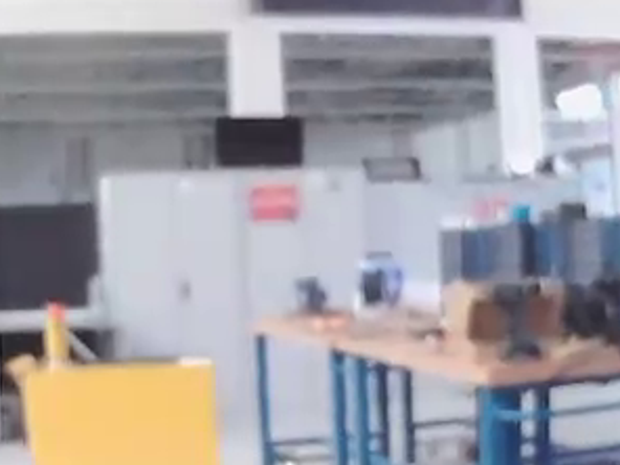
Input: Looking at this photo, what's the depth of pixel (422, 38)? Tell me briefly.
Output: Pixel (422, 38) is at a depth of 7.56 m.
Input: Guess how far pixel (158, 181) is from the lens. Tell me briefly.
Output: The z-distance from the camera to pixel (158, 181) is 7.24 m.
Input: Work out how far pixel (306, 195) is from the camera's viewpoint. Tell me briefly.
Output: Pixel (306, 195) has a depth from the camera of 7.43 m.
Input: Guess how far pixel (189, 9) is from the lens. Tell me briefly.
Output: The distance from the camera to pixel (189, 9) is 7.01 m.
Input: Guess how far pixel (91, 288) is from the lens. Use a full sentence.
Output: In this image, the depth of pixel (91, 288) is roughly 7.20 m.
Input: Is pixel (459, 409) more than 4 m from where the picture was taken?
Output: Yes
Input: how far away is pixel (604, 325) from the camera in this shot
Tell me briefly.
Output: The camera's distance to pixel (604, 325) comes out to 3.53 m.
